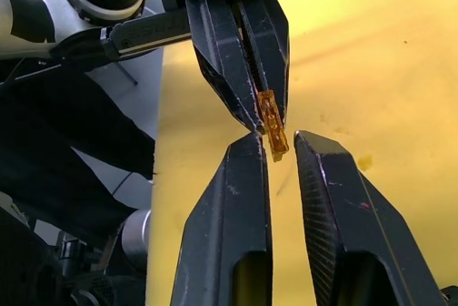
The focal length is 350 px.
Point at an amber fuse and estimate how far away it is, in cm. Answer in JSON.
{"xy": [271, 120], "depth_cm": 9.9}
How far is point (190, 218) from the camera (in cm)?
6.7
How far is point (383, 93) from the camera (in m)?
0.278
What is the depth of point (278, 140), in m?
0.098
